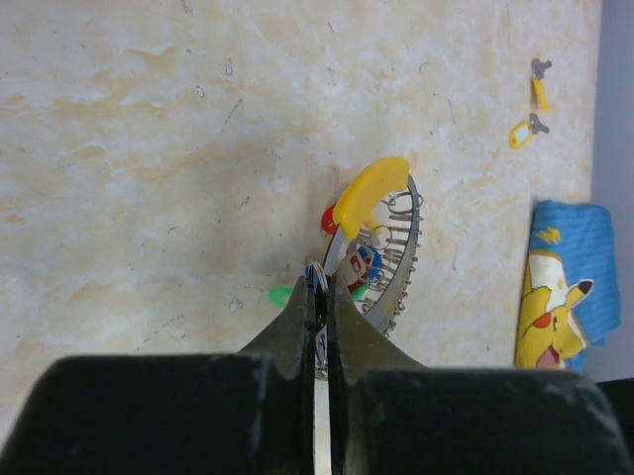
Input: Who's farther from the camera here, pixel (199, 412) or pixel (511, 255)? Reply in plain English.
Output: From the camera's viewpoint, the farther of pixel (199, 412) and pixel (511, 255) is pixel (511, 255).
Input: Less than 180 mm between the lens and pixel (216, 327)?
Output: Nope.
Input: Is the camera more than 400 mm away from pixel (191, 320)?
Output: Nope.
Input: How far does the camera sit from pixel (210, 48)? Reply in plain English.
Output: From the viewpoint of this photo, pixel (210, 48) is 225 mm away.
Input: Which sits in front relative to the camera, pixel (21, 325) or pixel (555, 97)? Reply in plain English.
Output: Looking at pixel (21, 325) and pixel (555, 97), what sits nearer the lens is pixel (21, 325).
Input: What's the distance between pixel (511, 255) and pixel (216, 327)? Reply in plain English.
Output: The straight-line distance between pixel (511, 255) and pixel (216, 327) is 362 mm.
